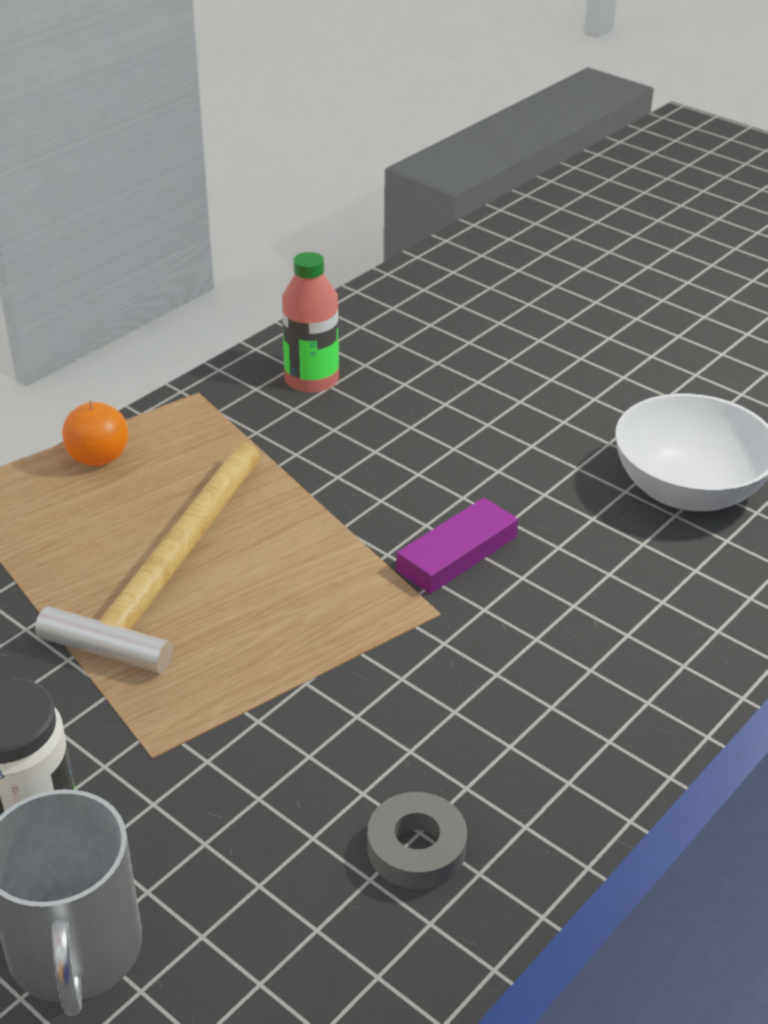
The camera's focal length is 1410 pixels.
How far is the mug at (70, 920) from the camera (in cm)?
85.9
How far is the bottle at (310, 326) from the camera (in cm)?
144.0
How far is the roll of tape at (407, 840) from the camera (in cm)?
97.8
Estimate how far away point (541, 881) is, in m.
0.97
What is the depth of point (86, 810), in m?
0.91
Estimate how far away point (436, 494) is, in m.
1.31
